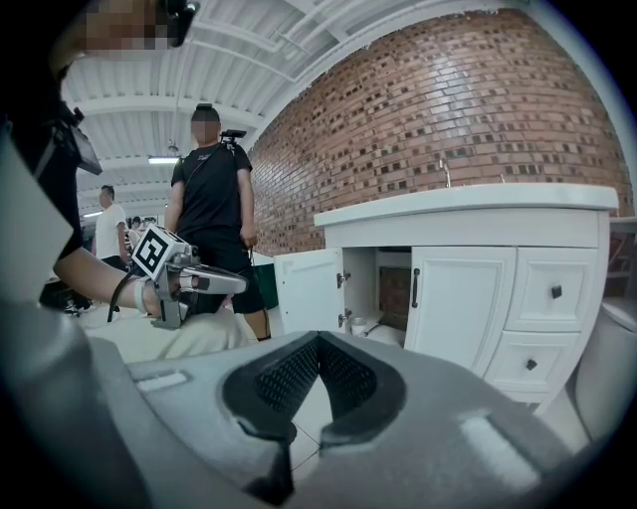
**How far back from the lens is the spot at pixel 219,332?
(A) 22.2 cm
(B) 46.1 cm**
(A)

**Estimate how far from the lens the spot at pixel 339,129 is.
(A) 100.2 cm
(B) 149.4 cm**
(A)

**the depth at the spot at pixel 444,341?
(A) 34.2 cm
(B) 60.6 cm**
(A)

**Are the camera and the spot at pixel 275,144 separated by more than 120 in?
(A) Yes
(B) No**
(B)

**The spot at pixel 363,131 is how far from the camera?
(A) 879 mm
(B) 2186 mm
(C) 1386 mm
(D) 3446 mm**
(A)

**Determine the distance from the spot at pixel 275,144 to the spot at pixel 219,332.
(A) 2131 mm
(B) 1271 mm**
(A)

